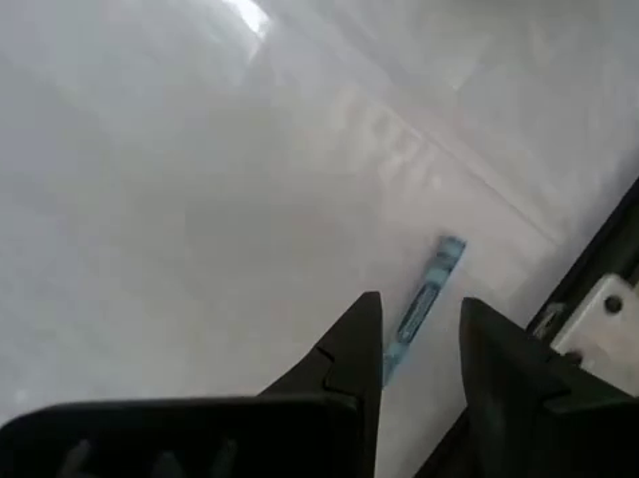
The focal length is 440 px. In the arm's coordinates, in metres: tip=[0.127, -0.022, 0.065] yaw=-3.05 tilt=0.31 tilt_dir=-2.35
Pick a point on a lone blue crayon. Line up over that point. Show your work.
Lone blue crayon: at (421, 307)
Going straight down, the gripper lands at: (371, 264)
Offset right in the image ≈ 0.022 m
Offset up in the image ≈ -0.019 m
Image right, in the arm's axes = (cos(yaw), sin(yaw)) = (cos(-3.05), sin(-3.05)) = (-0.996, -0.091)
Image up, in the arm's axes = (-sin(yaw), cos(yaw)) = (0.091, -0.996)
Move = offset right · image right + offset up · image up = 0.022 · (-0.996, -0.091) + (-0.019) · (0.091, -0.996) = (-0.024, 0.017) m
New position = tip + move = (0.127, -0.022) + (-0.024, 0.017) = (0.103, -0.005) m
Length of the move = √((-0.024)² + 0.017²) = 0.029 m
Lined up to begin with (within 0.02 m)? 0.029 ≥ 0.02, so no
